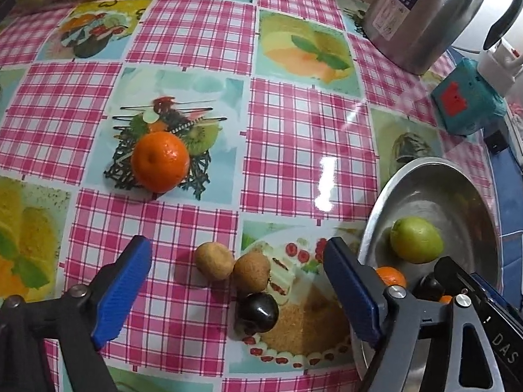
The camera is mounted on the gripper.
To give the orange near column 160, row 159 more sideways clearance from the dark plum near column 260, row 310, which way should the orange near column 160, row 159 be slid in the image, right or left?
left
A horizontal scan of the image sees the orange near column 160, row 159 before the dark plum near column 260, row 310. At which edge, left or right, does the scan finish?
right
